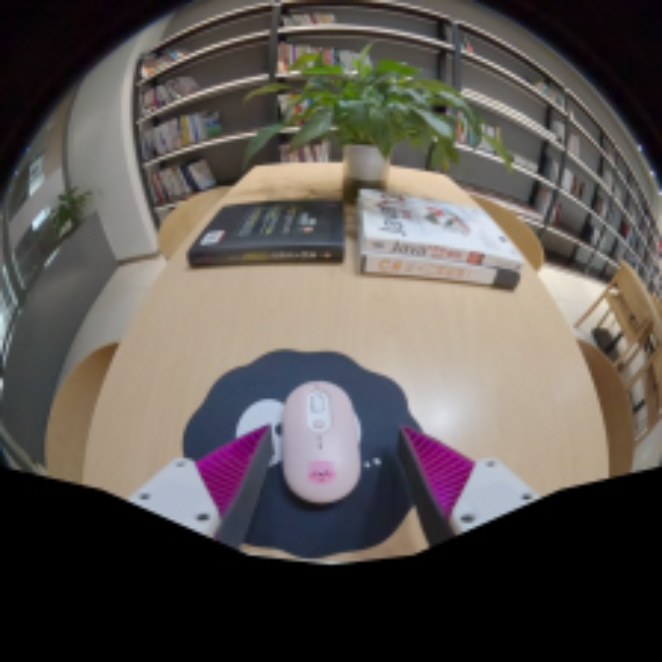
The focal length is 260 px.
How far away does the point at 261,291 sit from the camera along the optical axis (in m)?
0.33

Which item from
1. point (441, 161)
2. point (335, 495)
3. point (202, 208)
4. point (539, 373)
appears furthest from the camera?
point (202, 208)

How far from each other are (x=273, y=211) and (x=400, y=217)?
0.732ft

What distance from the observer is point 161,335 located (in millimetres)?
281

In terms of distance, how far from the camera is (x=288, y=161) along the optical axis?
1.46 meters

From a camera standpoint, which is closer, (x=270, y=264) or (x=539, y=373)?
(x=539, y=373)

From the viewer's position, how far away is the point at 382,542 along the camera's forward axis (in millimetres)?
150

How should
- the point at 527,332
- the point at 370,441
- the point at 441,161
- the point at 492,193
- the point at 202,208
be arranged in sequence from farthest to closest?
the point at 492,193, the point at 202,208, the point at 441,161, the point at 527,332, the point at 370,441

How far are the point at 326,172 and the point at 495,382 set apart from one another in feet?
2.36

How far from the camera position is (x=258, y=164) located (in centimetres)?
164.3

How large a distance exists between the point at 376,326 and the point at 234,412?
17.8 centimetres

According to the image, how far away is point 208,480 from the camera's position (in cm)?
8.8

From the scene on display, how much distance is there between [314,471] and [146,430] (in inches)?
7.37

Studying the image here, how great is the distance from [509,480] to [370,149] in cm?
53.2

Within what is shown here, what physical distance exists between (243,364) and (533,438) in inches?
12.95

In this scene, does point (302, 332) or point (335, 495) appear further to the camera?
point (302, 332)

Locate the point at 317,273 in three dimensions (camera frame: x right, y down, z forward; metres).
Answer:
(-0.019, -0.079, 0.353)

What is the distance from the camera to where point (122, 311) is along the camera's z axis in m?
1.42

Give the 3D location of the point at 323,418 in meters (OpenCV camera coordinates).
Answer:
(-0.006, 0.067, 0.191)

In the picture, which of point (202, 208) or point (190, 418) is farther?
point (202, 208)

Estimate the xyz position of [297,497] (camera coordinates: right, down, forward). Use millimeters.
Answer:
(-28, 135, 175)

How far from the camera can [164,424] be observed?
0.21 meters

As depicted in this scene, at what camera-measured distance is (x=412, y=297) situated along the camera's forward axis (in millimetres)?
326
